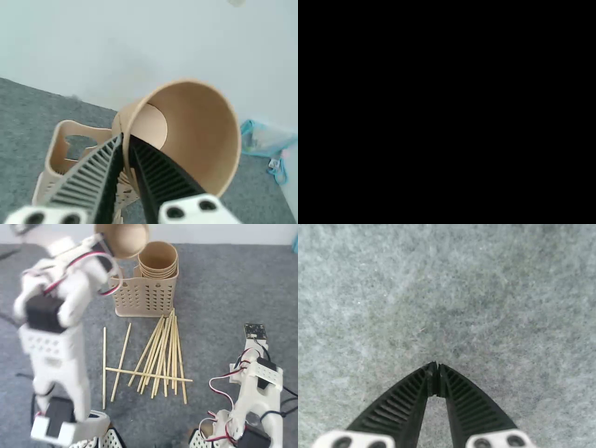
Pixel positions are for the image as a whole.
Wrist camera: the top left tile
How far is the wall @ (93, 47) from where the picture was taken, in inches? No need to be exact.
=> 17in.
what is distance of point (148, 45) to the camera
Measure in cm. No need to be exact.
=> 45cm.
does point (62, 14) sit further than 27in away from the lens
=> No.
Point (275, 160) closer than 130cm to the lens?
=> Yes.
